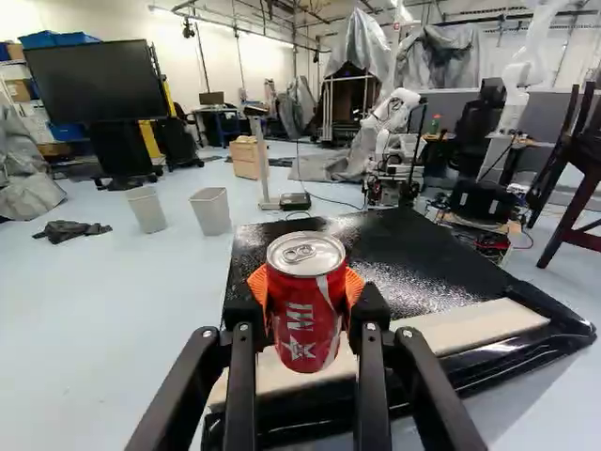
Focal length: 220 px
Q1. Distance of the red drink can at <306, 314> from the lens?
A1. about 5.8 in

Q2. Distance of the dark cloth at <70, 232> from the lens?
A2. about 85.0 in

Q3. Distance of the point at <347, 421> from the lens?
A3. about 9.0 in

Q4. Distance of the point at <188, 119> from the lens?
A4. about 239.1 in

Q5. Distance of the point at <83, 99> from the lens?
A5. about 108.8 in

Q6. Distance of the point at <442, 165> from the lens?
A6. about 105.7 in

